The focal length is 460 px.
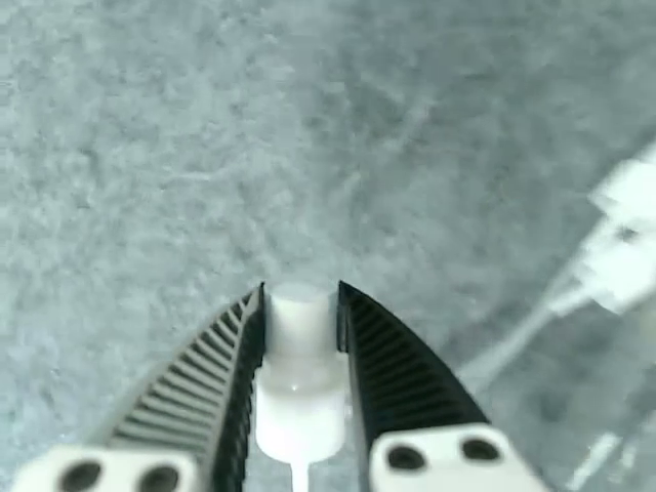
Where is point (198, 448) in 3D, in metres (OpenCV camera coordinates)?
(-0.022, 0.034, 0.079)

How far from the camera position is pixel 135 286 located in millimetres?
188

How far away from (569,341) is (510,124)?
3.48 inches

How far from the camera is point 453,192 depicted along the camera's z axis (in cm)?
17.2

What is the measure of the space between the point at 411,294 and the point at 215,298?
0.08 metres

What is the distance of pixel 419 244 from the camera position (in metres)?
0.18

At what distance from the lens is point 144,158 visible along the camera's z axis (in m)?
0.17

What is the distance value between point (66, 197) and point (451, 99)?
0.15m

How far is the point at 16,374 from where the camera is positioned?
201mm

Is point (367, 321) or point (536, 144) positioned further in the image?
point (536, 144)

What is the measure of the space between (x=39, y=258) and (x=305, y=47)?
0.13 metres

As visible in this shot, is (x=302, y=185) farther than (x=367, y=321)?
Yes

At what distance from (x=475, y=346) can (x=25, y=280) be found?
0.18m

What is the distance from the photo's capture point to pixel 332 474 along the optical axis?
0.20m

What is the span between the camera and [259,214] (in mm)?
178

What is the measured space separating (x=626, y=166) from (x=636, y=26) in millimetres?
47

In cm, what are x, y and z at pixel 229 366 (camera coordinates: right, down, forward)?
(-2.2, 2.6, 10.2)

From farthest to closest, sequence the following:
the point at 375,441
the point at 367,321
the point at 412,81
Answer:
the point at 412,81, the point at 367,321, the point at 375,441

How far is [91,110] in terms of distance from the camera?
0.17m

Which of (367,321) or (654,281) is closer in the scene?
(367,321)

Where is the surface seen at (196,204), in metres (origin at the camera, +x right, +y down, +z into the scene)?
(-0.051, -0.017, 0.178)

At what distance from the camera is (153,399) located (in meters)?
0.09

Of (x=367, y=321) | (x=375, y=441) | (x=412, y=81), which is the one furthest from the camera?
(x=412, y=81)
